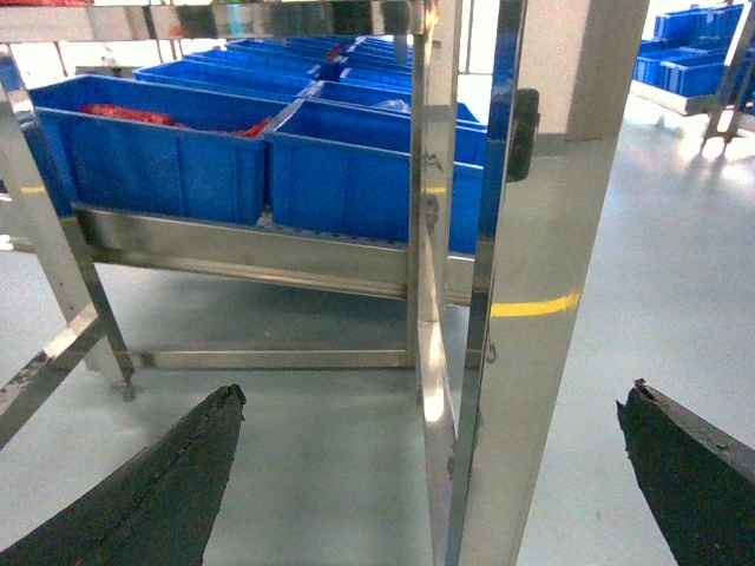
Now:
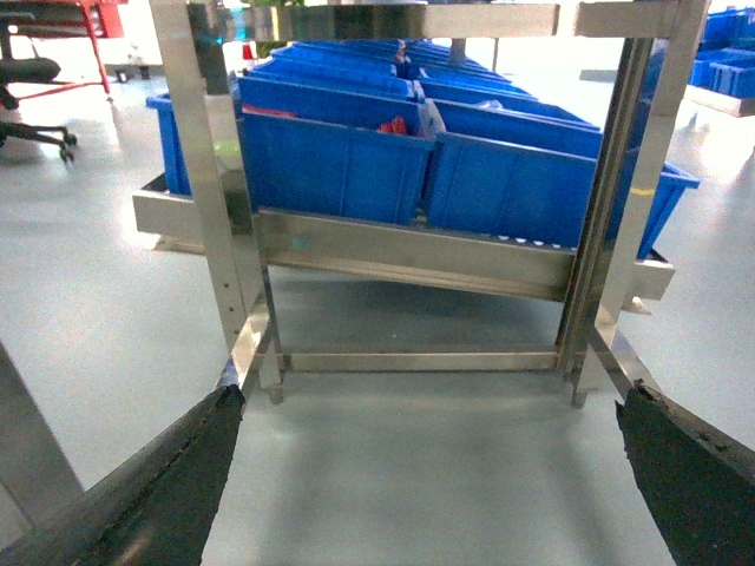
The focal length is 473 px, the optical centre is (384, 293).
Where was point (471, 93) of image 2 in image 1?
[380, 93]
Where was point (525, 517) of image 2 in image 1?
[330, 512]
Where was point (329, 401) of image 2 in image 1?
[180, 398]
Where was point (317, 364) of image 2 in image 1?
[172, 362]
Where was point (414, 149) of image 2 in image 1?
[241, 148]
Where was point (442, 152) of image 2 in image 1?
[273, 152]
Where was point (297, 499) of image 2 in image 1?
hidden
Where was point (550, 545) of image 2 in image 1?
[344, 540]
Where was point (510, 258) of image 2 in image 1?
[347, 256]
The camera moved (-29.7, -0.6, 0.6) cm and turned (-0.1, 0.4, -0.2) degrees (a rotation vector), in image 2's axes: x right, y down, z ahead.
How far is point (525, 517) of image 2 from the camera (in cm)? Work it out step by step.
In image 1: (330, 512)
Lens distortion: small
Without the rotation = (330, 512) rotated by (0.1, -0.4, 0.2) degrees = (326, 511)
Disparity in x = 326 - 525 = -199 px
Pixels from centre = 326 - 384 = -58 px
Depth = (focal length * move right - pixels from centre * move ahead) / disparity = (473 * (-29.7) - (-58) * 0.6) / (-199) = (-14048.1 - (-34.8)) / (-199) = -14013.3 / (-199) = 70.4 cm
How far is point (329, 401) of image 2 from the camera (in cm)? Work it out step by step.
In image 1: (180, 398)
Lens distortion: small
Without the rotation = (180, 398) rotated by (0.1, -0.4, 0.2) degrees = (176, 397)
Disparity in x = 176 - 329 = -153 px
Pixels from centre = 176 - 384 = -208 px
Depth = (focal length * move right - pixels from centre * move ahead) / disparity = (473 * (-29.7) - (-208) * 0.6) / (-153) = (-14048.1 - (-124.8)) / (-153) = -13923.3 / (-153) = 91.0 cm
